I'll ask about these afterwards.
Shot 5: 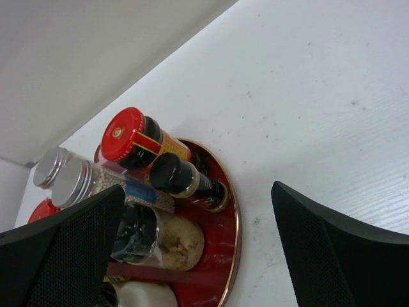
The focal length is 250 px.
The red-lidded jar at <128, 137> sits 10 in from the camera.
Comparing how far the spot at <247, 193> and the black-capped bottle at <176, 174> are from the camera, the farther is the spot at <247, 193>.
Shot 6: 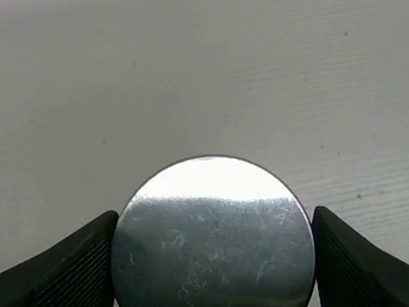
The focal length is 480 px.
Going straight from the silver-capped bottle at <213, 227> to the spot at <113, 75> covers 8 in.
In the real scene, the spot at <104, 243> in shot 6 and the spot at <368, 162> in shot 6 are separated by 8 in, point to point.
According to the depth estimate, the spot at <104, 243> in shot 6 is 5 in from the camera.
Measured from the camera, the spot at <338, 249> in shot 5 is 3 in away.
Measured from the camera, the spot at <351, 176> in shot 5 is 10 in away.
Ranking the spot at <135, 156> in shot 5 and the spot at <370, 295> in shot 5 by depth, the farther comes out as the spot at <135, 156> in shot 5.
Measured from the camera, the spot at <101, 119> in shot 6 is 12 in away.
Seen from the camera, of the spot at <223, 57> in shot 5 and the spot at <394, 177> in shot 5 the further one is the spot at <223, 57> in shot 5.
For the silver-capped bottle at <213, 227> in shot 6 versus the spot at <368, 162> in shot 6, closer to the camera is the silver-capped bottle at <213, 227> in shot 6.
